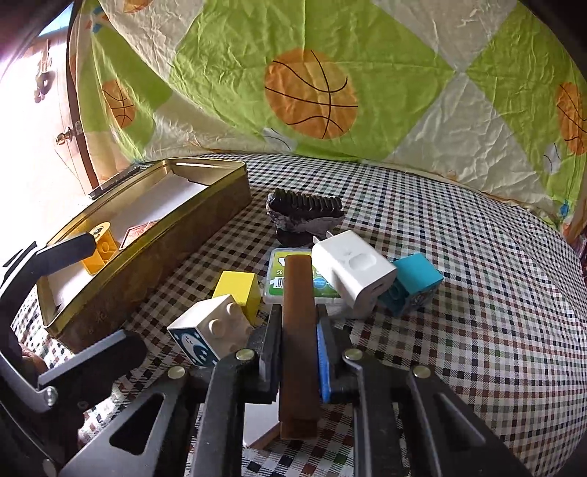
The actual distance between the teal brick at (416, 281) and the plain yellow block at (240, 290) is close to 0.120 m.
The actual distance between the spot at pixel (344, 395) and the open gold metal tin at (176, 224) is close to 0.188 m.
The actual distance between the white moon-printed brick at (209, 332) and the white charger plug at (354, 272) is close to 0.086 m.
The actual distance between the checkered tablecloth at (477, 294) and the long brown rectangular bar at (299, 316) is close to 0.180 m.
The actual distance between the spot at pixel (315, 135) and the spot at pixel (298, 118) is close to 0.040 m.
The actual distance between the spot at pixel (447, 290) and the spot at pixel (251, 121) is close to 0.401 m.
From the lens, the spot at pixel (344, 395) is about 0.064 m away.
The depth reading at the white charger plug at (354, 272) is 0.129 m.
